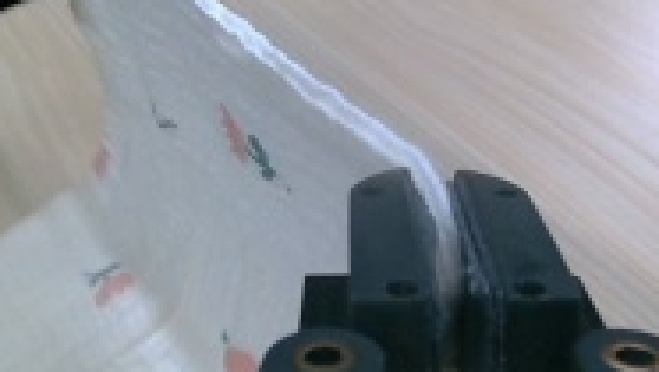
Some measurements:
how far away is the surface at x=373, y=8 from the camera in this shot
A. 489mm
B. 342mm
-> A.
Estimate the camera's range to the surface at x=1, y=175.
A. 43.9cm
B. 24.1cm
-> A.
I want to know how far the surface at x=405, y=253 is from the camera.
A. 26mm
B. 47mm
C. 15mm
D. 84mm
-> D.
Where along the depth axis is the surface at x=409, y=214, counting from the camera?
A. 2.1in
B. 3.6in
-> B.
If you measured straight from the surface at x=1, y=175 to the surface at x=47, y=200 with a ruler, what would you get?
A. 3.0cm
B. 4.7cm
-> B.
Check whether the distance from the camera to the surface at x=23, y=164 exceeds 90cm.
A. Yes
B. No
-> B.
